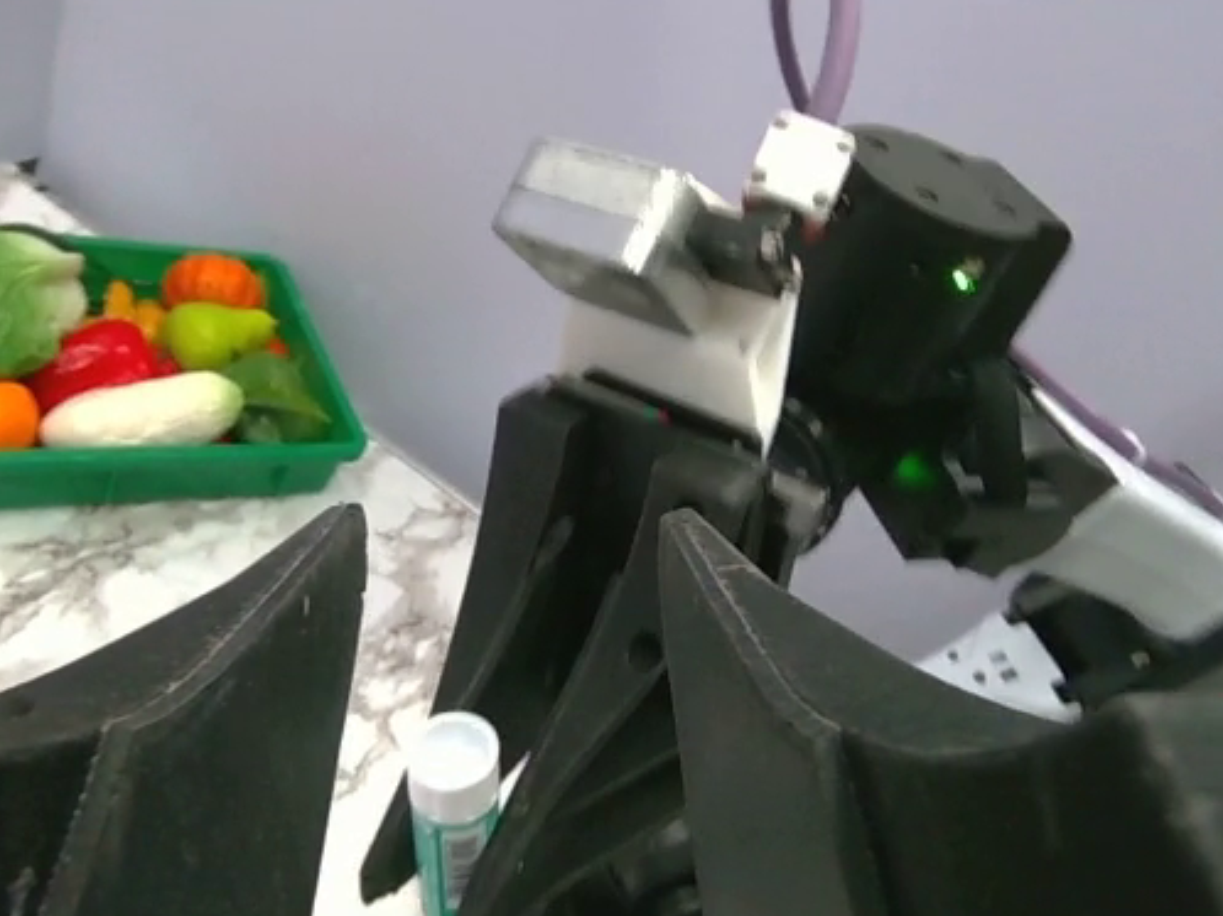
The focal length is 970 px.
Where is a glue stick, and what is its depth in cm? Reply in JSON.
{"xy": [455, 764], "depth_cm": 20.0}
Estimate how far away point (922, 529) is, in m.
0.310
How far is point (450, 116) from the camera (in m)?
0.757
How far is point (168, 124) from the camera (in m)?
0.868
